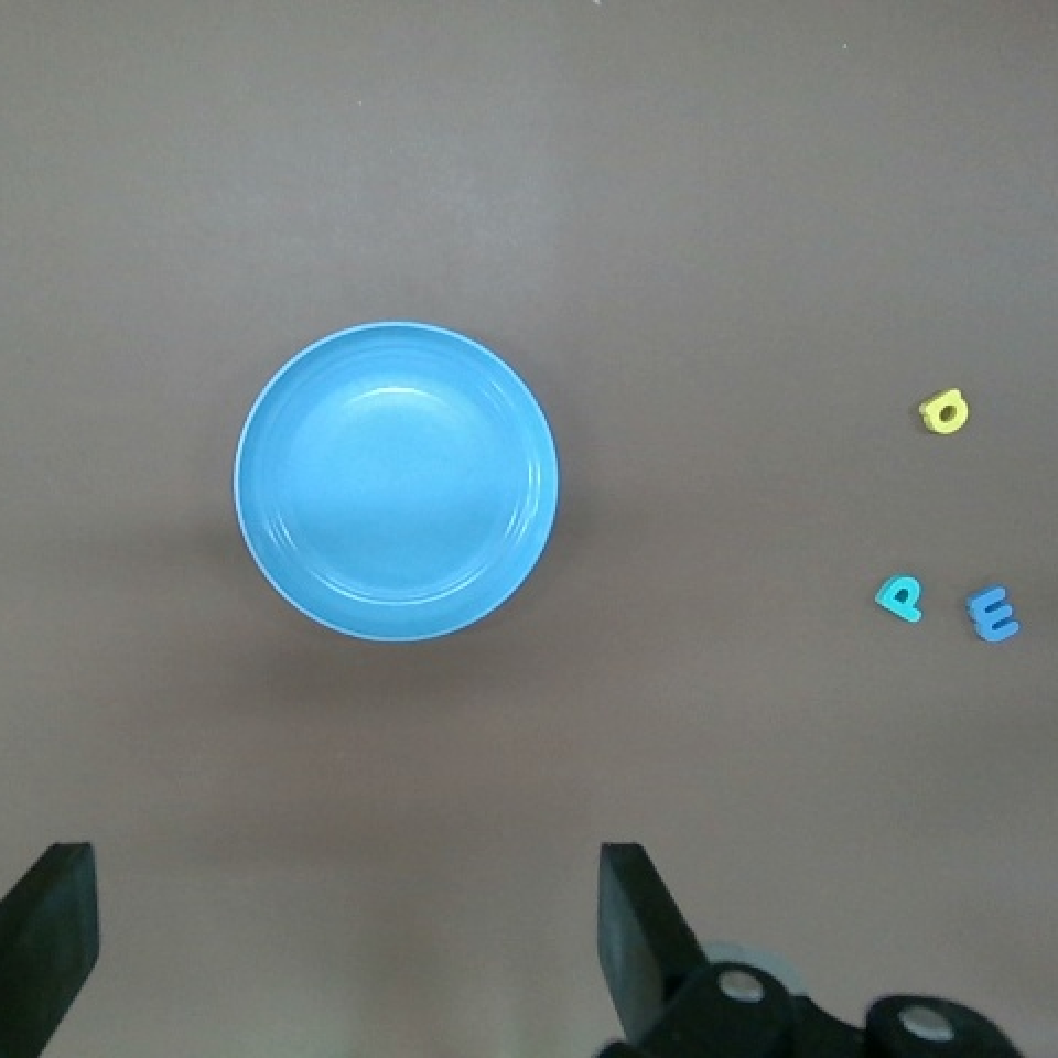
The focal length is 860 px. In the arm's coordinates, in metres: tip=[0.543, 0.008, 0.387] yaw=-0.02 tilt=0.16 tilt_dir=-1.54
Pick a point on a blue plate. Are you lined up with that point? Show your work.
Blue plate: at (393, 461)
Where the gripper would land: (382, 484)
Error right in the picture ≈ 0.008 m
Error up in the picture ≈ 0.014 m
Picture right, in the arm's axes = (cos(yaw), sin(yaw)) = (cos(-0.02), sin(-0.02)) = (1.000, -0.020)
Picture up, in the arm's axes = (-sin(yaw), cos(yaw)) = (0.020, 1.000)
Move = error right * picture right + error up * picture up = 0.008 * (1.000, -0.020) + 0.014 * (0.020, 1.000) = (0.008, 0.014) m
Goal = tip + move = (0.543, 0.008) + (0.008, 0.014) = (0.551, 0.022) m
Length of the move = sqrt(0.008^2 + 0.014^2) = 0.016 m
Lined up (within 0.02 m)? 0.016 < 0.02, so yes
